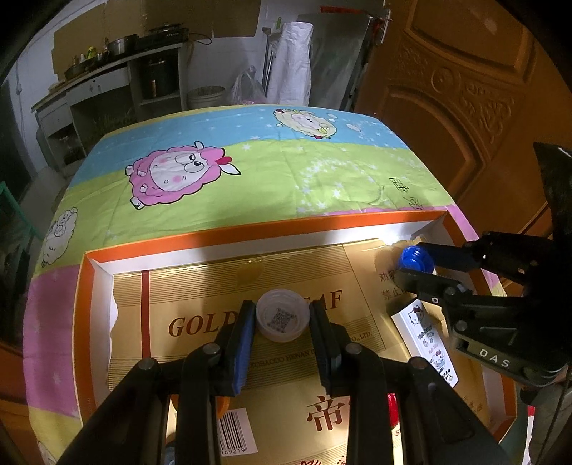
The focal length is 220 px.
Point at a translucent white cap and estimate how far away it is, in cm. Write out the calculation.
Position in the image: (282, 312)
Edge pixels: (282, 289), (282, 342)
Size in pixels = 342 - 289 = 53 px
Real size ~ 3.1 cm
Distance = focal length * real size / size in pixels = 220 * 3.1 / 53 = 12.9 cm
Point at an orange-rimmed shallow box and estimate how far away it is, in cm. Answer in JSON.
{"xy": [156, 297], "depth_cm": 12.5}
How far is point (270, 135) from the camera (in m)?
0.251
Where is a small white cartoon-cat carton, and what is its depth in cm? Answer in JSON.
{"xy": [418, 331], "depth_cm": 11.7}
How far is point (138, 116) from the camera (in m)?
1.021
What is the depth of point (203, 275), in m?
0.138
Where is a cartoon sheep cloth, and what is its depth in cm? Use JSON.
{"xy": [161, 176], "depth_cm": 19.3}
